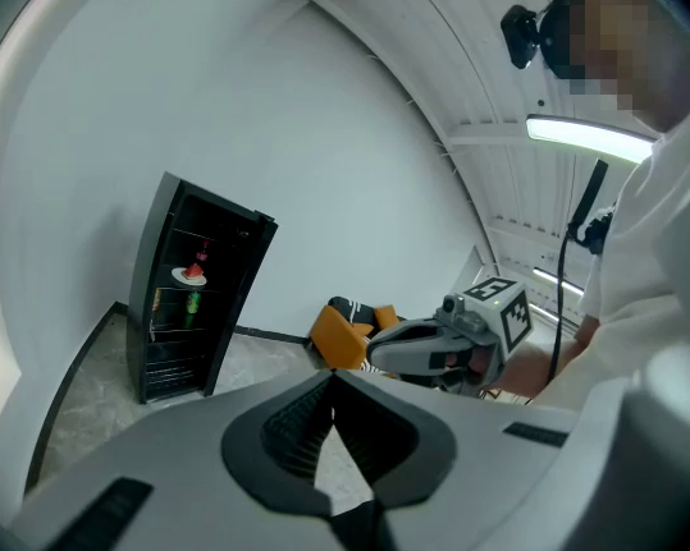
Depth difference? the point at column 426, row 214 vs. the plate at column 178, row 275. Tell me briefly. Approximately 1.43 meters.
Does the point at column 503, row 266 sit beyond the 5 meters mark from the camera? No
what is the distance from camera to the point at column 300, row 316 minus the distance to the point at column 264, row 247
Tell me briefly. The point at column 300, row 316 is 1.00 meters farther back.
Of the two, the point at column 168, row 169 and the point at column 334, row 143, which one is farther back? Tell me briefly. The point at column 334, row 143 is the farther one.
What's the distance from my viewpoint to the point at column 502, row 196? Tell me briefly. It's about 2.22 meters away.
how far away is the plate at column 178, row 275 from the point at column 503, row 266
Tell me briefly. Around 5.02 meters.
